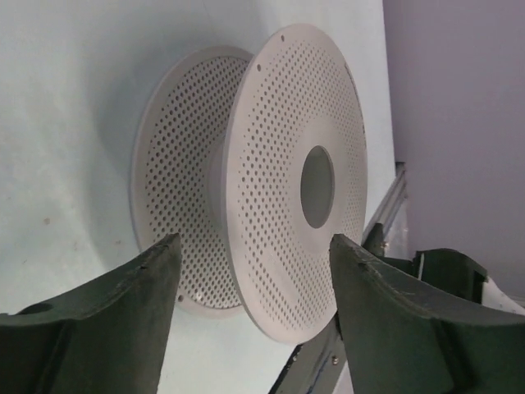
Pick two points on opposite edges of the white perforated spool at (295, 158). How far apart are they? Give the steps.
Real size ≈ 18.3 cm
Opposite edges: (286, 341), (303, 25)
Size in pixels = sqrt((303 - 286)^2 + (341 - 25)^2) = 316 px
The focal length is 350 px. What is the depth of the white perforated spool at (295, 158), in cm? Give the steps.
Distance = focal length * real size / size in pixels = 350 * 18.3 / 316 = 20.3 cm
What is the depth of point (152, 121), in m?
0.20
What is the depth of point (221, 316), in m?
0.26
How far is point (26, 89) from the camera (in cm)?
14.8
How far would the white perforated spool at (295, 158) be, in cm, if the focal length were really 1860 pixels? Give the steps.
Distance = focal length * real size / size in pixels = 1860 * 18.3 / 316 = 107.7 cm
